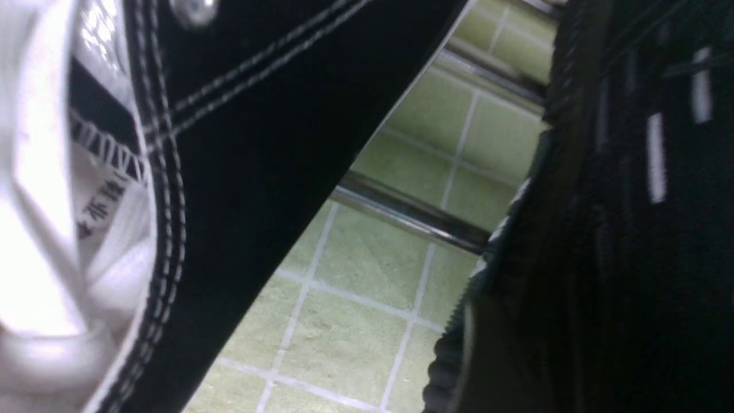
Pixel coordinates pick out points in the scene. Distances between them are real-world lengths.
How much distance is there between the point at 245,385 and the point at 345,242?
0.07m

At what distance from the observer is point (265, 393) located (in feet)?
0.69

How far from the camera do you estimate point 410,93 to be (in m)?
0.26

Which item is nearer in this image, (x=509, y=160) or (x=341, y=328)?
(x=341, y=328)

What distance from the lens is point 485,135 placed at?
0.865 feet

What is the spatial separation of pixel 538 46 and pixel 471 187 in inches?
3.62

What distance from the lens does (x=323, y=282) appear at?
0.23 meters

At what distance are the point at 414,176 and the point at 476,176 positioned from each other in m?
0.03

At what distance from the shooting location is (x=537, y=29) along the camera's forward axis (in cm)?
28.4

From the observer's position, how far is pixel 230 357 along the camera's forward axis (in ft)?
0.69

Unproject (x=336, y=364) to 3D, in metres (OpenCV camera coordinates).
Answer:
(-0.018, 0.063, 0.221)

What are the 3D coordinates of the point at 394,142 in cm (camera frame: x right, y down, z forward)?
(0.8, -3.5, 24.9)

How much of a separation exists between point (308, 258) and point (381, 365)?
0.184ft

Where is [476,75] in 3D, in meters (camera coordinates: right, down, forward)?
(0.051, -0.073, 0.269)

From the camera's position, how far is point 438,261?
0.797 ft

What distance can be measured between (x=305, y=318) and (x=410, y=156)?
0.298 feet

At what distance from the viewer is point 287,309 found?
22.0 centimetres

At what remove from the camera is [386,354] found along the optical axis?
227 millimetres

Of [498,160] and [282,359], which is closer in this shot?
[282,359]
